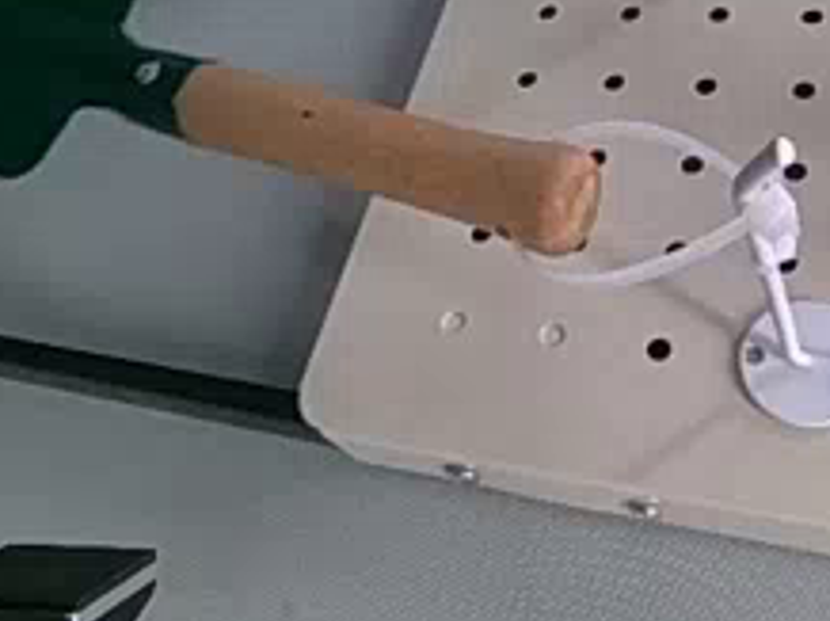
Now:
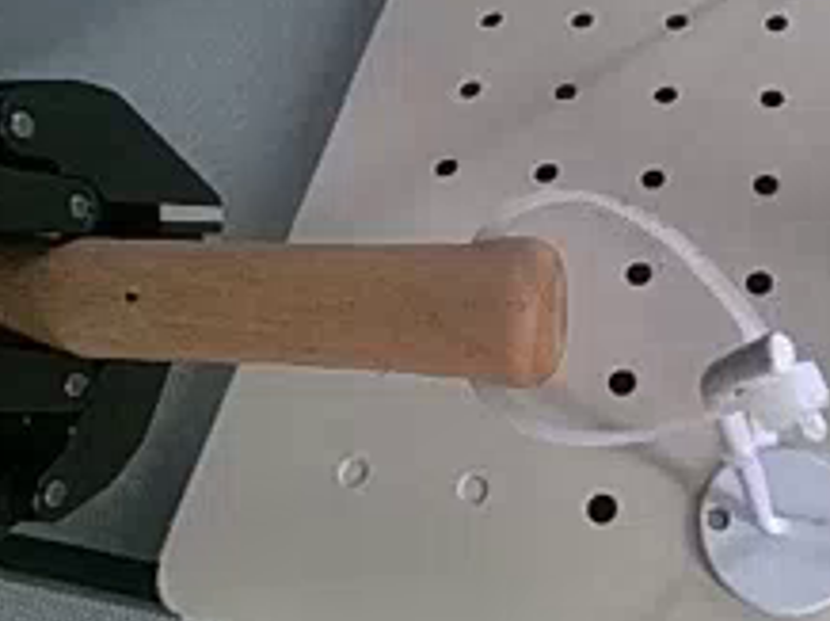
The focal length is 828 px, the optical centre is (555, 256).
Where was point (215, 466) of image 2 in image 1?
[340, 319]
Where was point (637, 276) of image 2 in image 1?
[691, 166]
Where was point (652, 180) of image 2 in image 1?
[705, 88]
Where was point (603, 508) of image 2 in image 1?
[660, 349]
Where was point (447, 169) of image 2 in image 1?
[527, 80]
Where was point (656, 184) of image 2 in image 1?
[709, 91]
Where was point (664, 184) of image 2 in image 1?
[715, 91]
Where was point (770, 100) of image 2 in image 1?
[811, 18]
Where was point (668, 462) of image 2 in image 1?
[715, 315]
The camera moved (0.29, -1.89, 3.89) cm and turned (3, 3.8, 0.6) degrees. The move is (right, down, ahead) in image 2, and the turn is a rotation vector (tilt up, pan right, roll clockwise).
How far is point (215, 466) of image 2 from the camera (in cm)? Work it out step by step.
Same point in image 1: (340, 319)
Lens distortion: small
With the camera's turn undone = (340, 319) rotated by (-3, -3.8, -0.6) degrees = (280, 367)
Disparity in y = 367 - 466 = -99 px
Pixels from centre = 367 - 256 = 111 px
Depth = (focal length × move down - pixels from centre × move ahead) / disparity = (828 × (-1.89) - 111 × 3.89) / (-99) = (-1564.92 - 431.79) / (-99) = -1996.71 / (-99) = 20.2 cm
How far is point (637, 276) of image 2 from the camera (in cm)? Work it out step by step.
Same point in image 1: (691, 166)
Lens distortion: small
With the camera's turn undone = (691, 166) rotated by (-3, -3.8, -0.6) degrees = (634, 209)
Disparity in y = 209 - 276 = -67 px
Pixels from centre = 209 - 256 = -47 px
Depth = (focal length × move down - pixels from centre × move ahead) / disparity = (828 × (-1.89) - (-47) × 3.89) / (-67) = (-1564.92 - (-182.83)) / (-67) = -1382.09 / (-67) = 20.6 cm
